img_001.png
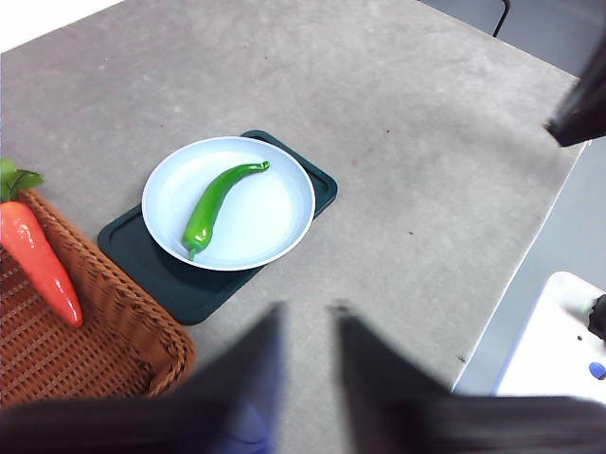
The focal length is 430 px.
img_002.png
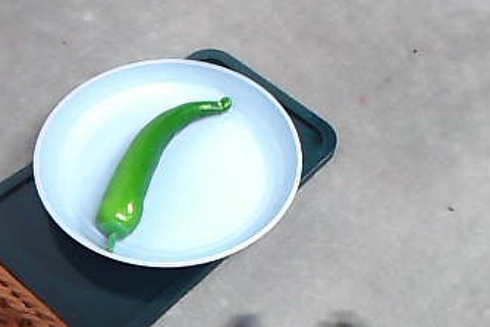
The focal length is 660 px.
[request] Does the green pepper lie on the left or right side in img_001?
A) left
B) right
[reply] A
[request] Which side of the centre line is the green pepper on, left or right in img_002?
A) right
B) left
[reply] B
